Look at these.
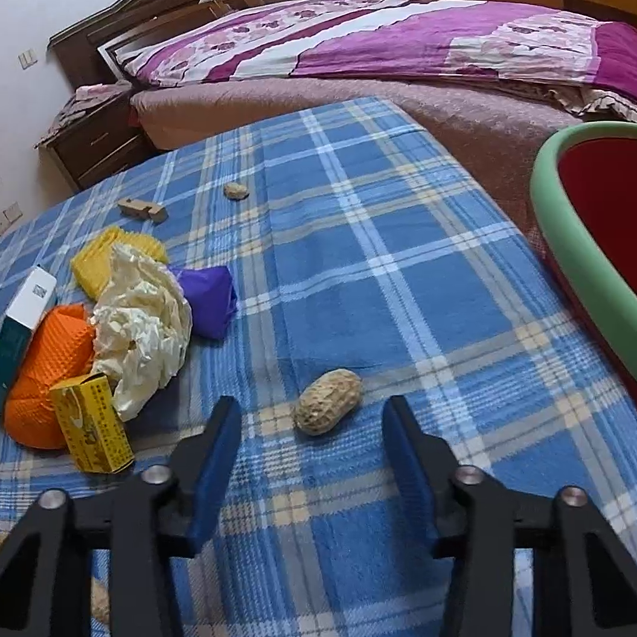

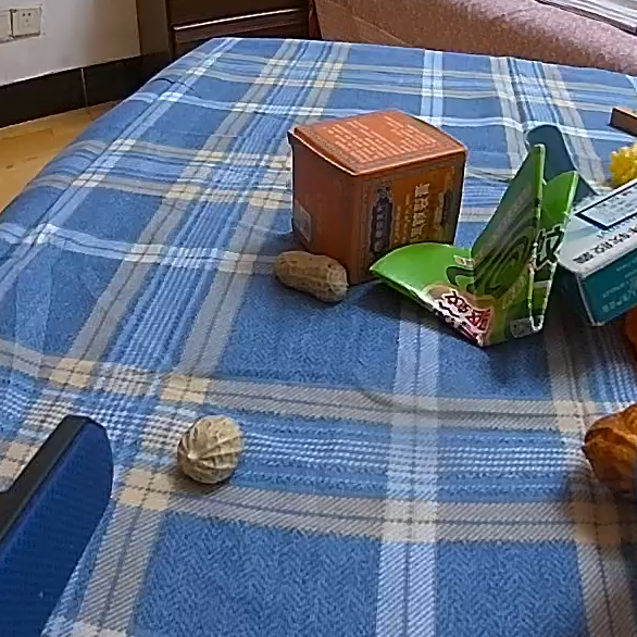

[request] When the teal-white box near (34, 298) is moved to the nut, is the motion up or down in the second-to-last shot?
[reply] down
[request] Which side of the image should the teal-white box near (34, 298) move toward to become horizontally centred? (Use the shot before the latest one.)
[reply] right
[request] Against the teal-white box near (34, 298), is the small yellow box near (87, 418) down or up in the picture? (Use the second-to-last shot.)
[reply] down
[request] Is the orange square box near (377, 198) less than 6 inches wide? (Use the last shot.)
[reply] Yep.
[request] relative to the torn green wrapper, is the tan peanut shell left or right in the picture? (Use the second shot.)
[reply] left
